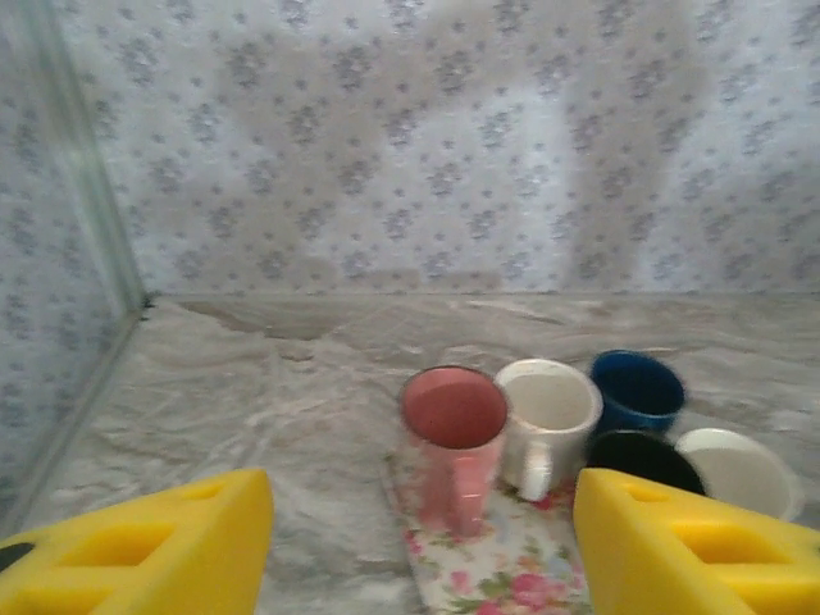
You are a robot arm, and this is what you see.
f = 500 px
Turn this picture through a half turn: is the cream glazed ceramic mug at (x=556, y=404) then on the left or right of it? left
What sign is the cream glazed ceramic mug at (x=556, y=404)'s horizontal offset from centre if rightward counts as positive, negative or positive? positive
